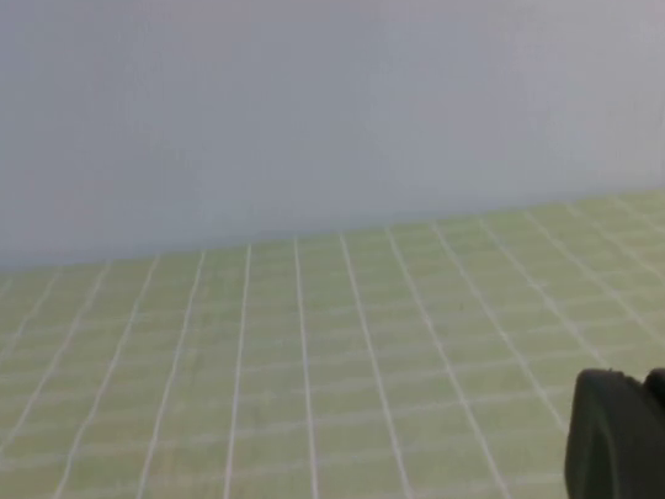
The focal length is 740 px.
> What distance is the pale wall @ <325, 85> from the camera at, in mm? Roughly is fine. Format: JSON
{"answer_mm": 645}
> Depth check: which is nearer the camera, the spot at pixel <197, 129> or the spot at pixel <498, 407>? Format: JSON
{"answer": "spot at pixel <498, 407>"}
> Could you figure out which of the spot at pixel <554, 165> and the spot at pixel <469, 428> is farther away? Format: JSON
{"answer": "spot at pixel <554, 165>"}
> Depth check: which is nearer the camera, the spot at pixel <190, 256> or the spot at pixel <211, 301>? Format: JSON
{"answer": "spot at pixel <211, 301>"}
